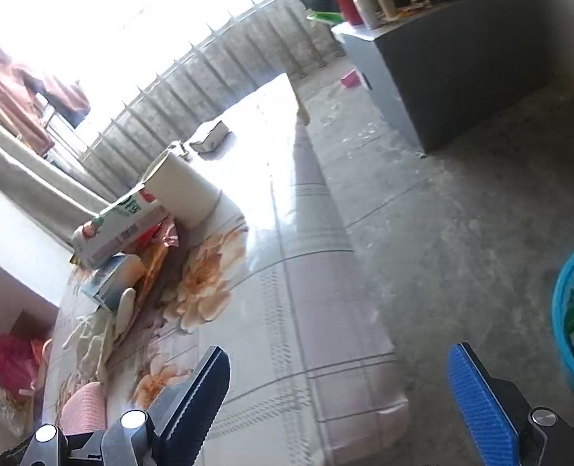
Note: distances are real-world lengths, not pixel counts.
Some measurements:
Pixel (241, 445) from pixel (154, 286), distance? Tell me briefly.
Approximately 23.8 centimeters.
I'd like the distance from the camera to pixel (410, 115). Answer in a sentence.
The depth is 81.6 centimeters.
From the camera, how far is the flowered table at (299, 299)? Tell me briefly. Not visible? Then just say "absent".
Around 22.3 centimeters.
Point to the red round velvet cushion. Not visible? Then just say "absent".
absent
